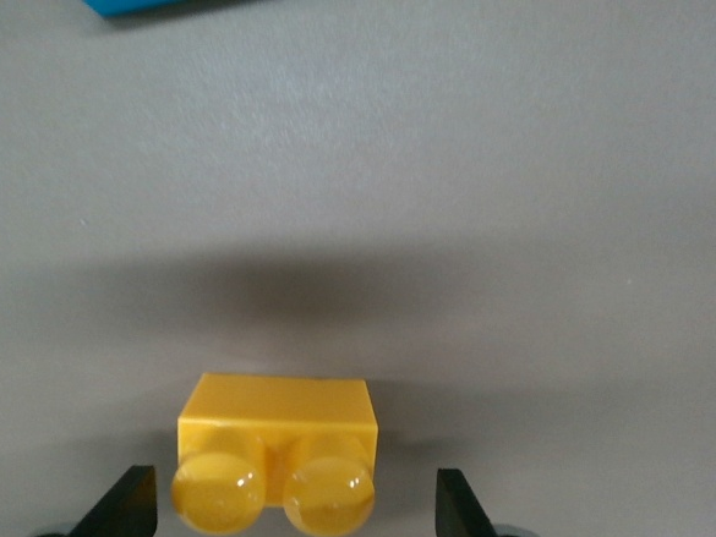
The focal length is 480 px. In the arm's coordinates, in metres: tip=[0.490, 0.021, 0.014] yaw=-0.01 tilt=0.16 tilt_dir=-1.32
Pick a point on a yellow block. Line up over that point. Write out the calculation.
Yellow block: pixel (263, 440)
Going straight down, the gripper lands at: (298, 478)
Offset right in the image ≈ -0.010 m
Offset up in the image ≈ 0.019 m
Image right, in the arm's axes = (cos(yaw), sin(yaw)) = (cos(-0.01), sin(-0.01)) = (1.000, -0.010)
Image up, in the arm's axes = (-sin(yaw), cos(yaw)) = (0.010, 1.000)
Move = offset right * image right + offset up * image up = -0.010 * (1.000, -0.010) + 0.019 * (0.010, 1.000) = (-0.010, 0.019) m
Goal = tip + move = (0.490, 0.021) + (-0.010, 0.019) = (0.480, 0.040) m
Distance to move = sqrt((-0.010)^2 + 0.019^2) = 0.021 m
Lined up before moving (within 0.02 m)? 0.021 >= 0.02, so no
